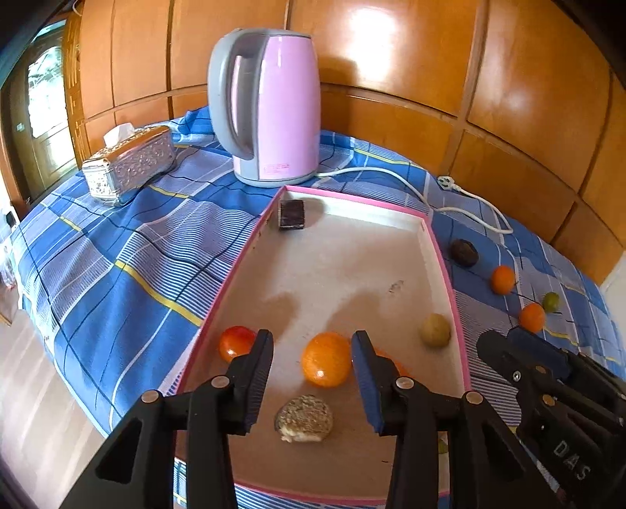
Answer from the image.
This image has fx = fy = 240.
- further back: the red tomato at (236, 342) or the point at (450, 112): the point at (450, 112)
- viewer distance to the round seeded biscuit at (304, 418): 11.8cm
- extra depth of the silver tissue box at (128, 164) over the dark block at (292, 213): 4.4cm
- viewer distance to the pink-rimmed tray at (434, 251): 23.3cm
